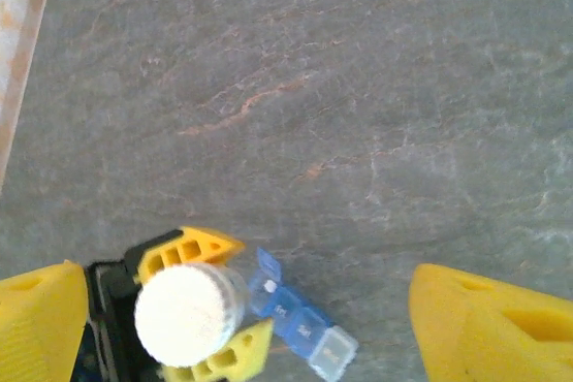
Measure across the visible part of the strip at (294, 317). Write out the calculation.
Real span ≈ 4.4 cm
Opposite edges: (277, 335), (310, 303)
Span in the image = √((310 − 277)² + (335 − 303)²) = 46 px
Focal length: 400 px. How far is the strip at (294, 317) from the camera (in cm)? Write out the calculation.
Distance from the camera = focal length × real span / span in the image = 400 × 4.4 / 46 = 38.3 cm
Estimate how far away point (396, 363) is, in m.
0.35
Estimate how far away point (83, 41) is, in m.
0.65
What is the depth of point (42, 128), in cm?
65.3
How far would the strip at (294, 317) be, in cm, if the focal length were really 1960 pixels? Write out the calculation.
Distance from the camera = focal length × real span / span in the image = 1960 × 4.4 / 46 = 187.5 cm
